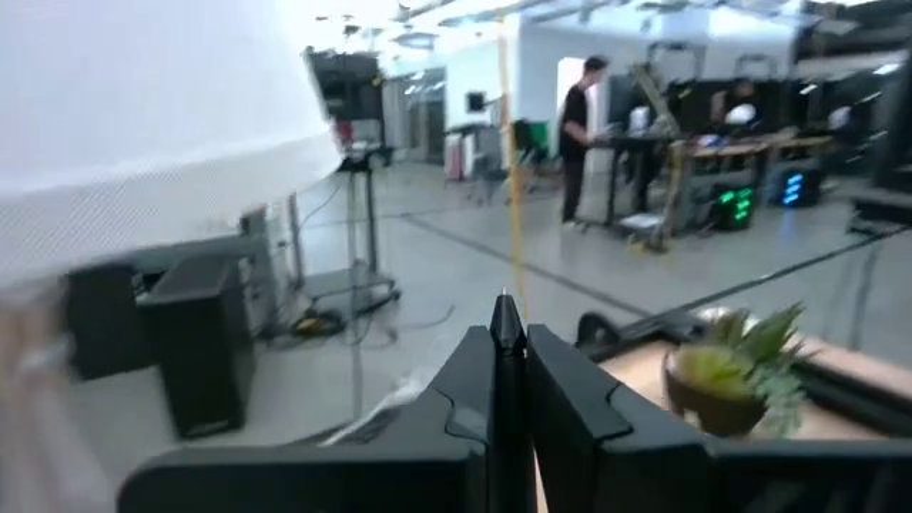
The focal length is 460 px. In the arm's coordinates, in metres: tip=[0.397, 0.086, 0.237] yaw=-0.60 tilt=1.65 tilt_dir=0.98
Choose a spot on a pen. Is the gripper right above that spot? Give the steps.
Pen: pixel (508, 317)
Going straight down, the gripper lands at: (502, 341)
Offset right in the picture ≈ 0.000 m
Offset up in the picture ≈ -0.002 m
Picture right, in the arm's axes = (cos(yaw), sin(yaw)) = (cos(-0.60), sin(-0.60)) = (0.825, -0.565)
Picture up, in the arm's axes = (-sin(yaw), cos(yaw)) = (0.565, 0.825)
Move = offset right · picture right + offset up · picture up = 0.000 · (0.825, -0.565) + (-0.002) · (0.565, 0.825) = (-0.001, -0.002) m
Goal = tip + move = (0.397, 0.086) + (-0.001, -0.002) = (0.396, 0.084) m
Length of the move = √((-0.001)² + (-0.002)²) = 0.002 m
Lined up (within 0.02 m)? 0.002 < 0.02, so yes
